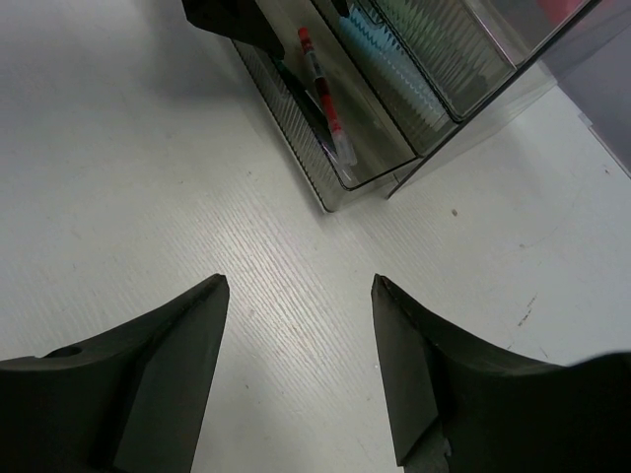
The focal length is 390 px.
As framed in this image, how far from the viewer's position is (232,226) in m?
0.300

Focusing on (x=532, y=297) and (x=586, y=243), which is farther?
(x=586, y=243)

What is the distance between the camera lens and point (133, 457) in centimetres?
7.8

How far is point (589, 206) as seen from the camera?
39.7cm

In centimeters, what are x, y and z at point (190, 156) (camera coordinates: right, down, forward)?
(-10.0, -6.9, 30.8)

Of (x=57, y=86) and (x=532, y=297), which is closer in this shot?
(x=57, y=86)

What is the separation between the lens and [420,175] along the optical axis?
1.090 ft

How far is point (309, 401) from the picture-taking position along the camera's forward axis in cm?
27.6

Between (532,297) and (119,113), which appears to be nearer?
(119,113)

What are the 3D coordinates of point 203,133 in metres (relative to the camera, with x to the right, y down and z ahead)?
(-0.092, -0.090, 0.316)

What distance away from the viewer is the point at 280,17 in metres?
0.361

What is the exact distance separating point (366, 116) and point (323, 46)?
7.8 centimetres

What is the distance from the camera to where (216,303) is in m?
0.134

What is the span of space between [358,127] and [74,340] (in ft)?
0.915

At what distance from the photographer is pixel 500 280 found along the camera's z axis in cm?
34.4

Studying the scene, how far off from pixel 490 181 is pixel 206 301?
33.4 centimetres

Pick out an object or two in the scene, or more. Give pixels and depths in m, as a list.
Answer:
- pulled-out bottom drawer [385,148]: 0.351 m
- table [148,148]: 0.302 m
- pen [320,94]: 0.327 m

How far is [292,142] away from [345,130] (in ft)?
0.182
